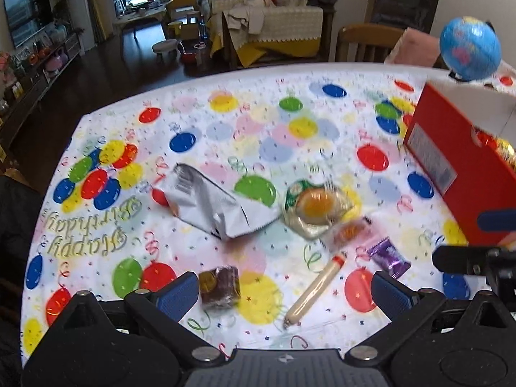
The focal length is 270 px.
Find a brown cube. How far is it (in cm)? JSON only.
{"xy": [219, 284], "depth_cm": 21.1}
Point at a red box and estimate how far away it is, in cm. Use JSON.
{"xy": [457, 164], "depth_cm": 27.4}
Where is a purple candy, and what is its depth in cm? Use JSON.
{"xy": [389, 257], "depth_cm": 25.4}
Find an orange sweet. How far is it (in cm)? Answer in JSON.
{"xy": [317, 207], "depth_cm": 25.8}
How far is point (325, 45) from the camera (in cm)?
183.1
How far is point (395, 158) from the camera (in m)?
0.352
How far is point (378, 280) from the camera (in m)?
0.127
